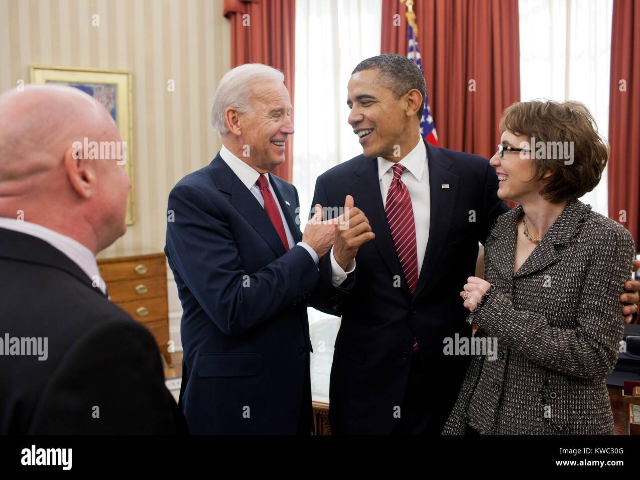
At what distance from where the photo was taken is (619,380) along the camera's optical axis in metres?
2.17

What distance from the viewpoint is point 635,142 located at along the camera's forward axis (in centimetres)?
421

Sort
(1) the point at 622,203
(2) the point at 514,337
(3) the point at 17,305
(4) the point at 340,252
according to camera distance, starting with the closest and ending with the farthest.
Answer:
(3) the point at 17,305
(2) the point at 514,337
(4) the point at 340,252
(1) the point at 622,203

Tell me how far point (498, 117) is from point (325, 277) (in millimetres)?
3402

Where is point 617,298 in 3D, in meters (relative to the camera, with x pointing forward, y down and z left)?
(1.41, 0.15, -0.77)

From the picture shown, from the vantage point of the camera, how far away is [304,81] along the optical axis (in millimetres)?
5309

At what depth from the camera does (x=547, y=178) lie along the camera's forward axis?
157 centimetres

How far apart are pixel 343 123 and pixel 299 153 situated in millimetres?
529

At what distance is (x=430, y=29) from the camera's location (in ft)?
15.4

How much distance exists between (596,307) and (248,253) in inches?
38.7

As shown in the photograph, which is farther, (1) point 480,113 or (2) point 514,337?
(1) point 480,113

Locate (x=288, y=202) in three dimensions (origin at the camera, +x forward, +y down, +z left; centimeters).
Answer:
(201, -14, 12)

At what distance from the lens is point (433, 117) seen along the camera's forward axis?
15.7 ft

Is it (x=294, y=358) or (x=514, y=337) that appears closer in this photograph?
(x=514, y=337)

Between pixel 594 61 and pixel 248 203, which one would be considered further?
pixel 594 61

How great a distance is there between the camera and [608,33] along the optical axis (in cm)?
434

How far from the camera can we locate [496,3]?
14.7 feet

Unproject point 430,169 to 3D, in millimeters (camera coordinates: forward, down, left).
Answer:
(1940, -250, -391)

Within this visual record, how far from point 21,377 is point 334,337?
2.83m

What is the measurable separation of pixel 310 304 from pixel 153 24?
4361 mm

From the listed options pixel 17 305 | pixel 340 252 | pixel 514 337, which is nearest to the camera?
pixel 17 305

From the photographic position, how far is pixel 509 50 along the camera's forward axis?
4498 mm

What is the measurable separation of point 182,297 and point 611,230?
127 cm
